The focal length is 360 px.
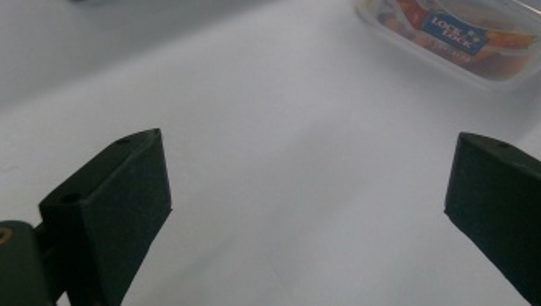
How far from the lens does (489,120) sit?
0.21 meters

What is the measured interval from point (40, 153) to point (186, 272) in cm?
8.6

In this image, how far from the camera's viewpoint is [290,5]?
22.7 centimetres

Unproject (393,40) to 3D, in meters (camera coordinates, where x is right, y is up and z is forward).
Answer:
(0.079, 0.072, 0.227)

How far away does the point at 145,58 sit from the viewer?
0.20 metres

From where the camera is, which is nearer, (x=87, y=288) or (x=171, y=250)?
(x=87, y=288)

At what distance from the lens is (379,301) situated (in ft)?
0.51

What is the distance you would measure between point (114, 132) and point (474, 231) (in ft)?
0.52

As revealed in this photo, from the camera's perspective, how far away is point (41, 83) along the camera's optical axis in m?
0.18

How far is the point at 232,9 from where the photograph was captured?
21.9 cm

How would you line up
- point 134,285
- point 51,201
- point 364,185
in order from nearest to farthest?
point 51,201 < point 134,285 < point 364,185

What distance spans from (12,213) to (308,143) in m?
0.14

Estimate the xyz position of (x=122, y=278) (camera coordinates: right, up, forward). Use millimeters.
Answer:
(-33, -28, 81)

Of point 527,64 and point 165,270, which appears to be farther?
point 527,64

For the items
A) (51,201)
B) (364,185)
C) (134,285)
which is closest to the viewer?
(51,201)

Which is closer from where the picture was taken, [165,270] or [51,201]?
[51,201]

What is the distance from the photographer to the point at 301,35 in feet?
0.71

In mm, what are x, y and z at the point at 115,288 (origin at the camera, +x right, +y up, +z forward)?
(-34, -30, 78)

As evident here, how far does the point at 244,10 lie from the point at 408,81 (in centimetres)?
10.9

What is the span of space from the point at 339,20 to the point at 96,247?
0.20m

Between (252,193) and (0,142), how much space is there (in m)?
0.12

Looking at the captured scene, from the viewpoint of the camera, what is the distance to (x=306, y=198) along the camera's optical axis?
0.569ft

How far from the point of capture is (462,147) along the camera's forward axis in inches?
3.72
